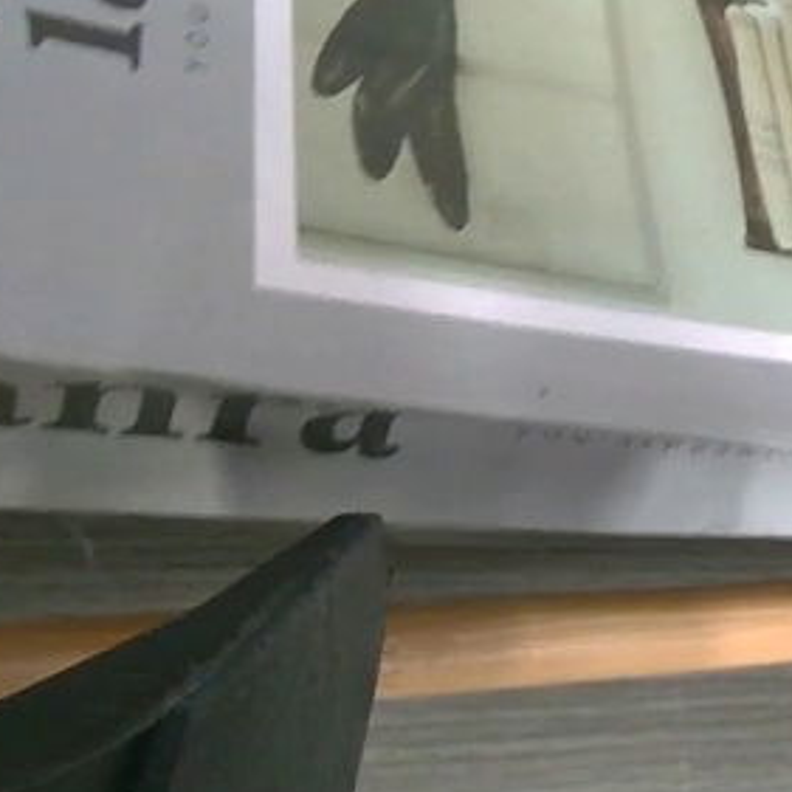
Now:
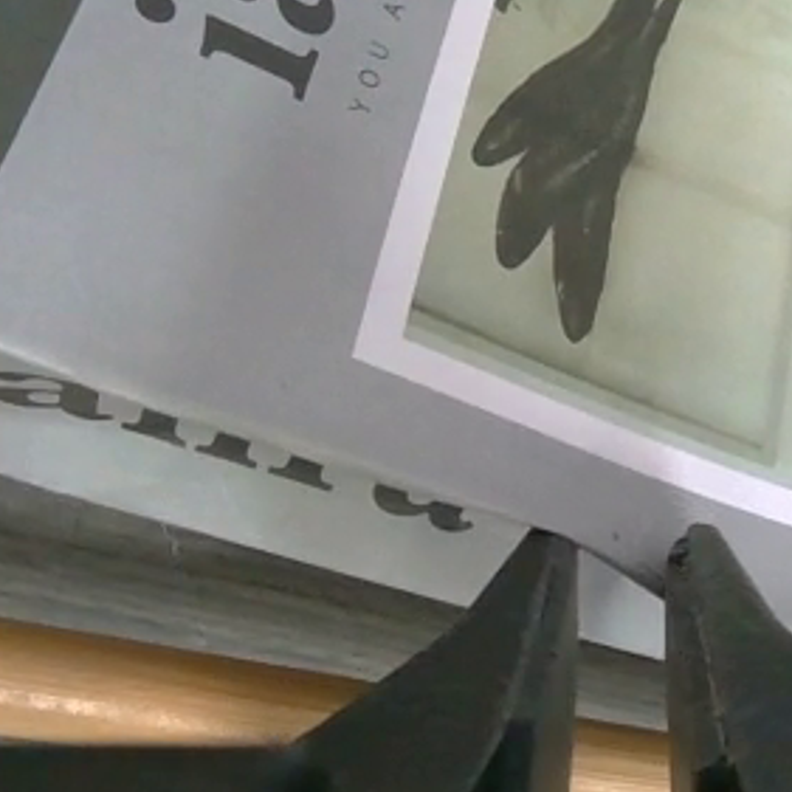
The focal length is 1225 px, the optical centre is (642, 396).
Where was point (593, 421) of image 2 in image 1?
[479, 297]
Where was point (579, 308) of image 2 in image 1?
[452, 202]
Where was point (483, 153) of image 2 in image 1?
[322, 86]
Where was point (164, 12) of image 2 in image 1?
out of view
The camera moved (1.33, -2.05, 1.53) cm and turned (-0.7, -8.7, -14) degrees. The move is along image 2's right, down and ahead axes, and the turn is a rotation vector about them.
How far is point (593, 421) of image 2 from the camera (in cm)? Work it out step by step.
Same point in image 1: (479, 297)
Lens distortion: small
Corrected for the turn = (479, 297) rotated by (0.7, 8.7, 14) degrees = (694, 269)
Shift in y = 269 - 421 = -152 px
Pixels from centre = 269 - 396 = -127 px
Depth = (focal length * move down - pixels from centre * move ahead) / shift = (1225 * (-2.05) - (-127) * 1.53) / (-152) = (-2511.25 - (-194.31)) / (-152) = -2316.94 / (-152) = 15.2 cm
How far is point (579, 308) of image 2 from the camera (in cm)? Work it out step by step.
Same point in image 1: (452, 202)
Lens distortion: small
Corrected for the turn = (452, 202) rotated by (0.7, 8.7, 14) degrees = (691, 171)
Shift in y = 171 - 308 = -137 px
Pixels from centre = 171 - 396 = -225 px
Depth = (focal length * move down - pixels from centre * move ahead) / shift = (1225 * (-2.05) - (-225) * 1.53) / (-137) = (-2511.25 - (-344.25)) / (-137) = -2167 / (-137) = 15.8 cm
